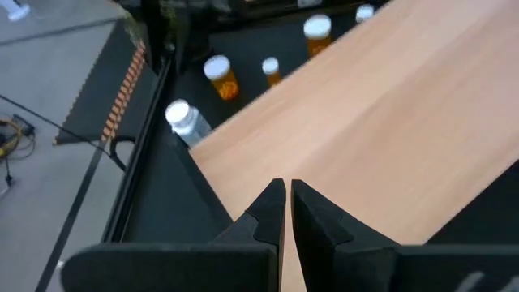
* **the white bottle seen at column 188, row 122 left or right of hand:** Left.
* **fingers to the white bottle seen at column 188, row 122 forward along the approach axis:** 29.0 cm.
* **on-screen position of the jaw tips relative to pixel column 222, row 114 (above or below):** Below.
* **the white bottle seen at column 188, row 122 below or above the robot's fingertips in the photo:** Above.
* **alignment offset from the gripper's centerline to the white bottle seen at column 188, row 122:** Left 12.2 cm; down 4.4 cm.
